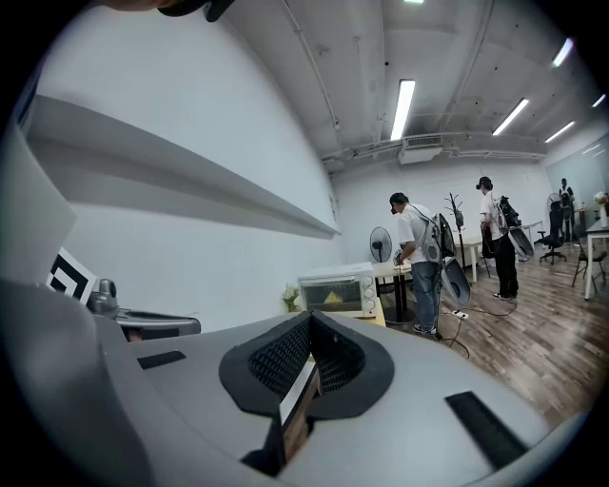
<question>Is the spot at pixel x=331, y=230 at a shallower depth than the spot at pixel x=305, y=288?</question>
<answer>No.</answer>
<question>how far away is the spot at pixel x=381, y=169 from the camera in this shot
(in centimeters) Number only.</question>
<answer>315.3</answer>
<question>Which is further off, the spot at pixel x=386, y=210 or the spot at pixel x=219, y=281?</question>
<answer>spot at pixel x=386, y=210</answer>
